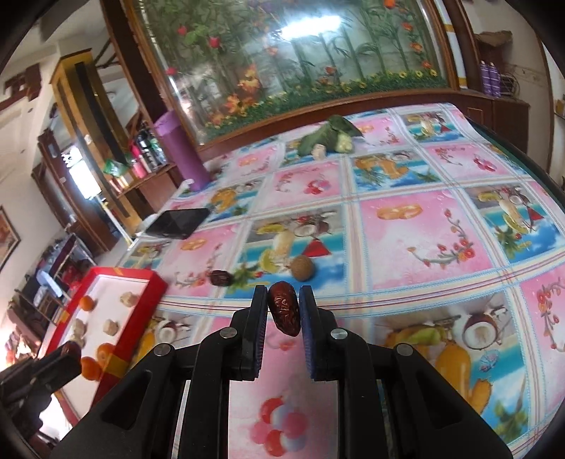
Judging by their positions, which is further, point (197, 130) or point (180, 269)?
point (197, 130)

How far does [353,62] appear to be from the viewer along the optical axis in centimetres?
89.1

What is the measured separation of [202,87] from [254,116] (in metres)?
0.435

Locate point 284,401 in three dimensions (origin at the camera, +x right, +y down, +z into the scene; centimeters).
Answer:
(0.2, 11.3, 11.7)

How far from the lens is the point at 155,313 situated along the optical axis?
0.748ft

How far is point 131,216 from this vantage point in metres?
1.881

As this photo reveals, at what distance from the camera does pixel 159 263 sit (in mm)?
318

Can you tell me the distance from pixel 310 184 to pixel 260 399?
0.289 m

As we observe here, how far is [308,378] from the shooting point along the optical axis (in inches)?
4.95

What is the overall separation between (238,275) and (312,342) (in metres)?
0.165

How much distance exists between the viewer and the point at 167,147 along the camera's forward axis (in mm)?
450

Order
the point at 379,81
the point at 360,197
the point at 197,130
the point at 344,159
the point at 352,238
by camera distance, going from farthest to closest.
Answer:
1. the point at 197,130
2. the point at 379,81
3. the point at 344,159
4. the point at 360,197
5. the point at 352,238

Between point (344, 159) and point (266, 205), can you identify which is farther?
point (344, 159)

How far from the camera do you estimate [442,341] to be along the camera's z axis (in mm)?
105

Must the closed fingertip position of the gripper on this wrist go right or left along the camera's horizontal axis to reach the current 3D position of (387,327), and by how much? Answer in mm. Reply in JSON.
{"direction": "right", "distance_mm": 76}

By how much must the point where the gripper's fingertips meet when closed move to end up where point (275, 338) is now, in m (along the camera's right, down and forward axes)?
(-0.006, 0.045, 0.031)

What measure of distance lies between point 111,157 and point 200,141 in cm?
108.3

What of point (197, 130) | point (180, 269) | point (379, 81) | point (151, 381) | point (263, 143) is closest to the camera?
point (151, 381)

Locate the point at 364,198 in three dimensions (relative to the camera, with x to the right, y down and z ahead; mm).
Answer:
(104, -46, 252)

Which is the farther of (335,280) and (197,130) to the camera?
(197,130)

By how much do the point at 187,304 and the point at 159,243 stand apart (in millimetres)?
212

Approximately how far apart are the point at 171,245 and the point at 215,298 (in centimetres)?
18.4

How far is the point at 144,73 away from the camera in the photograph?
107.3 cm

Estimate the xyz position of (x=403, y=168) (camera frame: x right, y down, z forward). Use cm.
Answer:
(18.1, -9.9, 27.4)

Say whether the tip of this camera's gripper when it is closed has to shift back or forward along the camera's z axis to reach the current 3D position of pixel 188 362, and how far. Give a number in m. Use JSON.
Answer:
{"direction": "back", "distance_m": 0.065}

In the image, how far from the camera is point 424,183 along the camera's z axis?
0.765 feet

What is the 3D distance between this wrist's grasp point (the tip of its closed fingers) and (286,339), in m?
0.052
